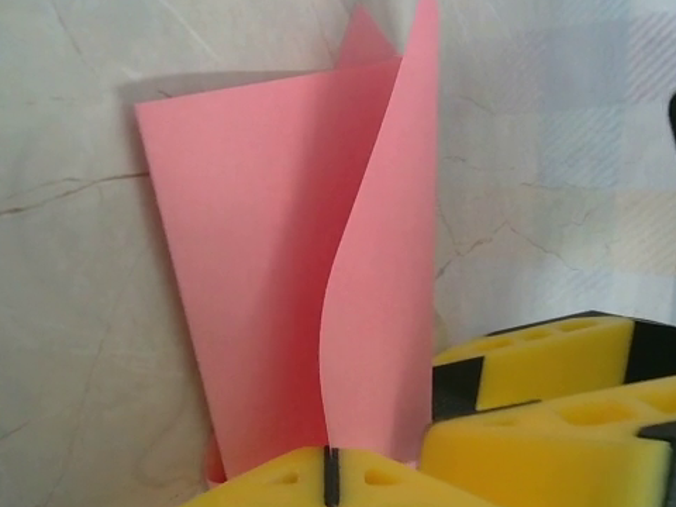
(1) please estimate depth for the paper plane at (259, 255)
Report lengths in cm.
Solution: 9.2 cm
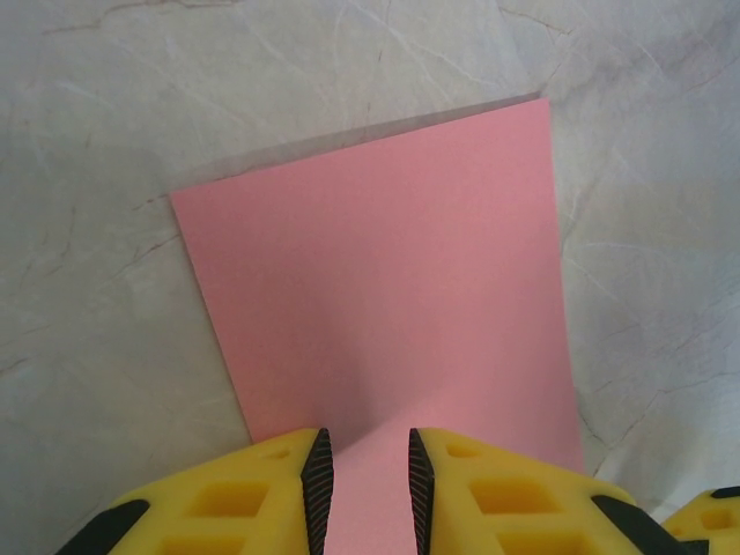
(2) please estimate depth for the surface at (612, 251)
Report lengths in cm.
Solution: 14.4 cm
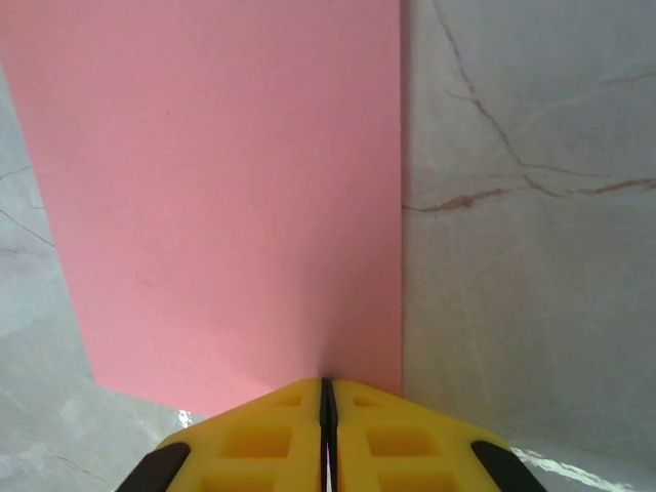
(3) please estimate depth for the paper at (226, 195)
Report lengths in cm.
Solution: 8.2 cm
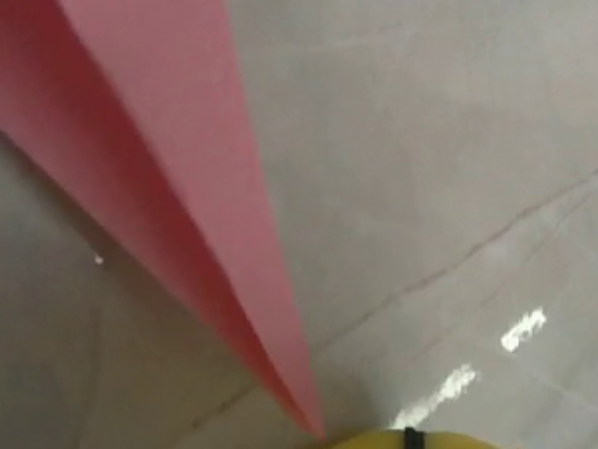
(4) please estimate depth for the surface at (157, 293)
Report lengths in cm.
Solution: 7.3 cm
